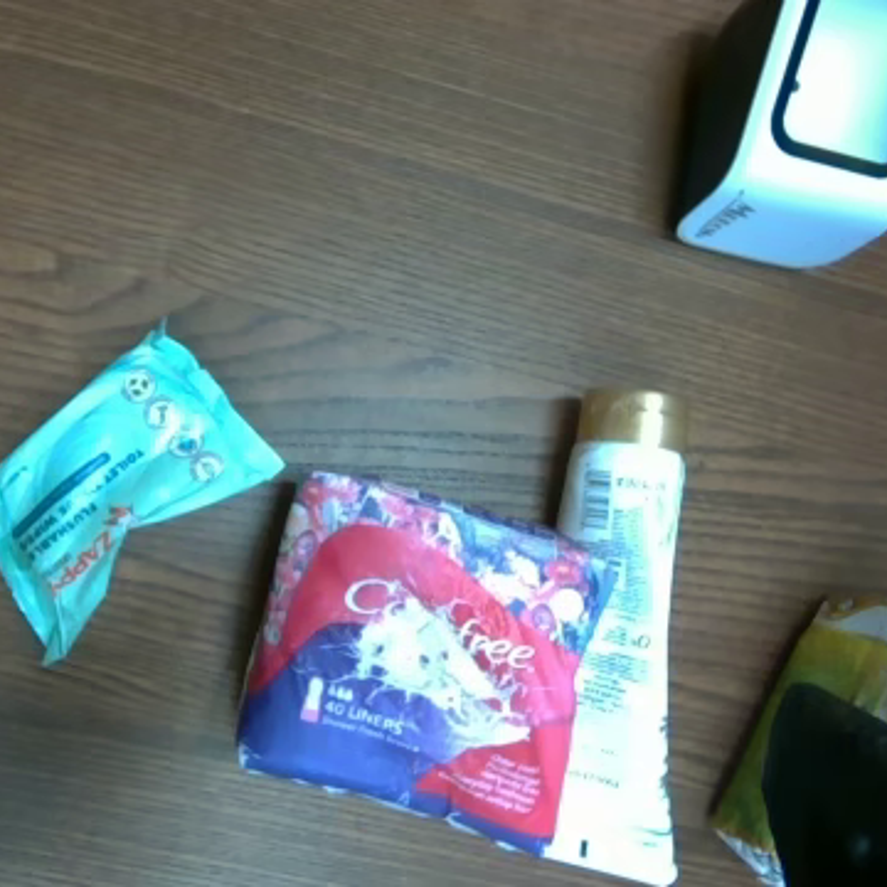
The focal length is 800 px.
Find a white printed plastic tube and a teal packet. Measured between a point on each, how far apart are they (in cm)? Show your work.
White printed plastic tube: at (627, 464), depth ≈ 34.1 cm
Teal packet: at (149, 452), depth ≈ 33.1 cm
Gap in the image plane ≈ 20.1 cm
Depth gap = 34.1 - 33.1 = 1.0 cm
Total distance = sqrt(gap in the image plane^2 + depth gap^2) = sqrt(20.1^2 + 1.0^2) = 20.1 cm
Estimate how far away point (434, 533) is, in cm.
31.1
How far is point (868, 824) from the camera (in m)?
0.07
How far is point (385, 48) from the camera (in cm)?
39.4
